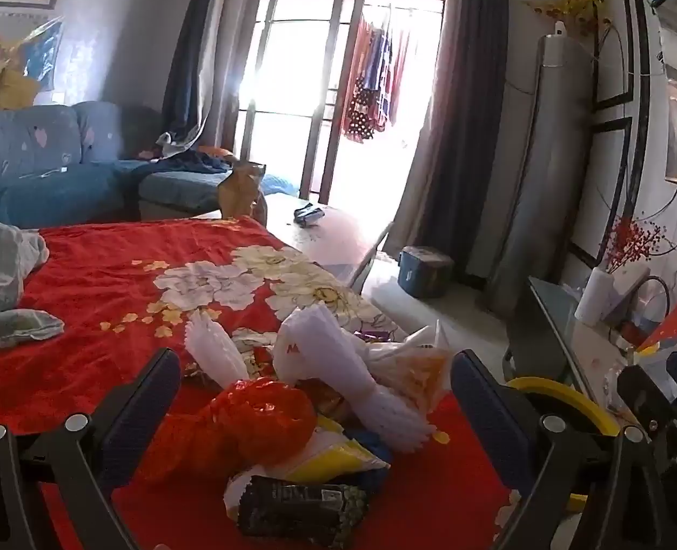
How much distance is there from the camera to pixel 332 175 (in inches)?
103.83

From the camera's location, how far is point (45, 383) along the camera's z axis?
0.686ft

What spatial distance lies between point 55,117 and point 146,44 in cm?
141.3

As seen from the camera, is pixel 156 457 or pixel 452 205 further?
pixel 452 205

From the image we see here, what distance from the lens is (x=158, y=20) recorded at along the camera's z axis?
2.383 meters

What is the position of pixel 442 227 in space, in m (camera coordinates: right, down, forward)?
(0.698, -0.313, 2.123)

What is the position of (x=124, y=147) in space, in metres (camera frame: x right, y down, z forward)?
(-1.926, -1.146, 2.382)

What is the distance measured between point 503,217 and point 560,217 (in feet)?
1.453

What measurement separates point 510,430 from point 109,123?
3.269 m

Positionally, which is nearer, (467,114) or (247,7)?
(467,114)

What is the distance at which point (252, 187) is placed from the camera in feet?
3.685

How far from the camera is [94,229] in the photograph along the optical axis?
0.577 m

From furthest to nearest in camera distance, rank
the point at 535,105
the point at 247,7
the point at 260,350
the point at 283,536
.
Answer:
the point at 247,7
the point at 535,105
the point at 260,350
the point at 283,536

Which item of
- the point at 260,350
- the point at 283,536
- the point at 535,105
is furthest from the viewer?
the point at 535,105

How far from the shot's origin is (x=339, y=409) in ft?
0.914

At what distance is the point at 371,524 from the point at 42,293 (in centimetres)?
48.0

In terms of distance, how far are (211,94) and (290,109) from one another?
72.8 cm

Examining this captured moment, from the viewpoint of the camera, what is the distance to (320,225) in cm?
149.5

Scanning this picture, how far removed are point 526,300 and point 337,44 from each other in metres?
2.345

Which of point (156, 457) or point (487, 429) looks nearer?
point (487, 429)

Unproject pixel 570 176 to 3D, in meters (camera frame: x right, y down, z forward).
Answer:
(1.403, -0.566, 1.569)

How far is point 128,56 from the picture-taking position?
229.4 centimetres

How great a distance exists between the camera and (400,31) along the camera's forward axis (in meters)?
2.393
